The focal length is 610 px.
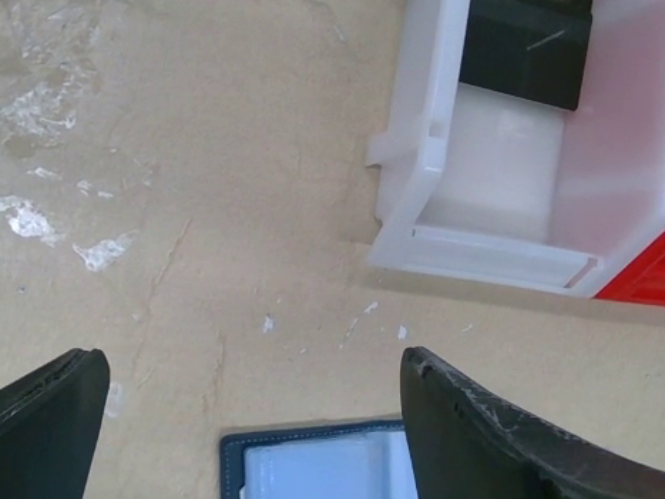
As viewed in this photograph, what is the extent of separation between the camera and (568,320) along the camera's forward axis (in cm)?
35.0

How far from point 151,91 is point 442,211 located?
15.9 cm

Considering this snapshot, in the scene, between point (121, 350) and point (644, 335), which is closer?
point (121, 350)

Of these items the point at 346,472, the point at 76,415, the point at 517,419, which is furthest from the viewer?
the point at 346,472

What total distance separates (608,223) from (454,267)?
7.5 cm

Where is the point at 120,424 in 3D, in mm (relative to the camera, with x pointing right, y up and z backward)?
(-103, -85, -287)

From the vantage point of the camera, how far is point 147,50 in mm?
287

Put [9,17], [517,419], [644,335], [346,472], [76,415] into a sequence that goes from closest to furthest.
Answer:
[517,419], [76,415], [9,17], [346,472], [644,335]

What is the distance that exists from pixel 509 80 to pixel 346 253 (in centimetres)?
12.1

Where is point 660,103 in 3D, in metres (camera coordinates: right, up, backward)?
(0.142, 0.064, -0.279)

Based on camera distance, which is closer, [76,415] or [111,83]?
[76,415]

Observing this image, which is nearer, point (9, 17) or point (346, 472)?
point (9, 17)

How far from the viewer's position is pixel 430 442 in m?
0.121

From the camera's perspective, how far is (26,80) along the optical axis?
273 millimetres

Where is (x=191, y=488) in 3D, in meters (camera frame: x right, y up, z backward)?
(-0.070, -0.119, -0.297)

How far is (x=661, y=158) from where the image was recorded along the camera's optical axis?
0.899 feet

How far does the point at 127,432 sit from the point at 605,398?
0.263 meters

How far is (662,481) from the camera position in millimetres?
75

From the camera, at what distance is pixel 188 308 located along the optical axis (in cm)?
29.5

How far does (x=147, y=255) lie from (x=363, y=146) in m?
0.122

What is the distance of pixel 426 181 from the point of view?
9.69 inches

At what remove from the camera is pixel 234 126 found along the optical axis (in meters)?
0.299

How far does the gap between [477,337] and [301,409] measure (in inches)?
4.05
